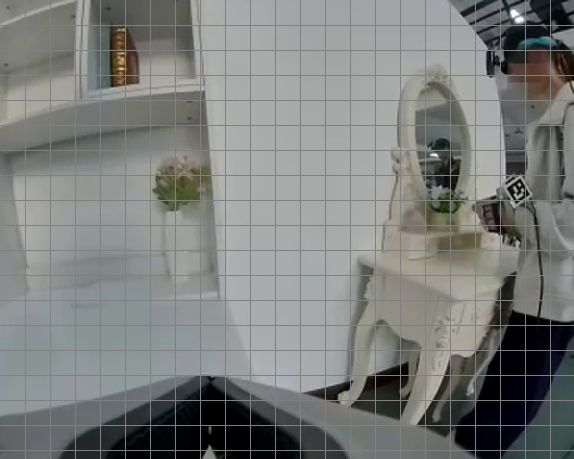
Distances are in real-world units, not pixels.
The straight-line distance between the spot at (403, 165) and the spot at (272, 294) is 765 millimetres.
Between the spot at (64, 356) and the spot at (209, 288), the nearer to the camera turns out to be the spot at (64, 356).
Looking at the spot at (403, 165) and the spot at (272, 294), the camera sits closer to the spot at (272, 294).
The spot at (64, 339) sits 310 millimetres from the camera.
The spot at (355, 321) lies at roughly 1089 millimetres from the camera.
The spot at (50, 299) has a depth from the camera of 463 millimetres.
